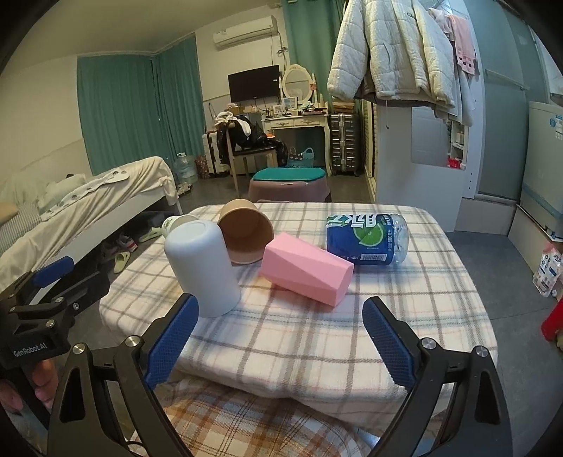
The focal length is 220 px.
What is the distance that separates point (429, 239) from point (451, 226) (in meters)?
1.225

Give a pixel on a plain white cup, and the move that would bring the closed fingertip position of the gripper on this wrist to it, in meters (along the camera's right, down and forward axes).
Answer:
(202, 267), offset (-0.082, -0.004, 0.080)

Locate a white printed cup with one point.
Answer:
(175, 221)

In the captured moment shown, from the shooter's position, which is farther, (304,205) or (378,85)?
(378,85)

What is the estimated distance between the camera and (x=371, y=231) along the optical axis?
0.254m

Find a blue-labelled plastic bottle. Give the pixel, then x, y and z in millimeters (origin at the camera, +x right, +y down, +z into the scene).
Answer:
(367, 239), at (107, 4, 255)

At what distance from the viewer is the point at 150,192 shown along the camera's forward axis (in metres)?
1.468

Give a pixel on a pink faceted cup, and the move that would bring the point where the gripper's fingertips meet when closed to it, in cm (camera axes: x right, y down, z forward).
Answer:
(306, 272), offset (2.5, 0.2, 9.6)

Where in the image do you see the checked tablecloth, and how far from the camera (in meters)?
[316,334], 0.207 meters

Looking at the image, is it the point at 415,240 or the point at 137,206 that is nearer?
the point at 415,240

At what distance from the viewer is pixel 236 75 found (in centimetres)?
228.7

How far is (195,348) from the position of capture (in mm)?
201

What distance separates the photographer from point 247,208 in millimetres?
293

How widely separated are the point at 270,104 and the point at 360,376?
2.942 metres

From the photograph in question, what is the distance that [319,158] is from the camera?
242.6cm

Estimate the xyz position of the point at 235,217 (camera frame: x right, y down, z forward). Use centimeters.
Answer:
(-7.7, -3.2, 36.0)

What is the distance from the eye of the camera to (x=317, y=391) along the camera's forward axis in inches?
6.08

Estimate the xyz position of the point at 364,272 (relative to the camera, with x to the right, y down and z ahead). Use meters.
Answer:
(0.112, 0.050, 0.277)

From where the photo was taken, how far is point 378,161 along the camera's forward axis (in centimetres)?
110.0

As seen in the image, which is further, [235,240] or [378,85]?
[378,85]

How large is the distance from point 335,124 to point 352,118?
19.1cm

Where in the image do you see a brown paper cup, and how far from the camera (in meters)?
(246, 236), 0.381 meters

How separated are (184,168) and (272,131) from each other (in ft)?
4.278
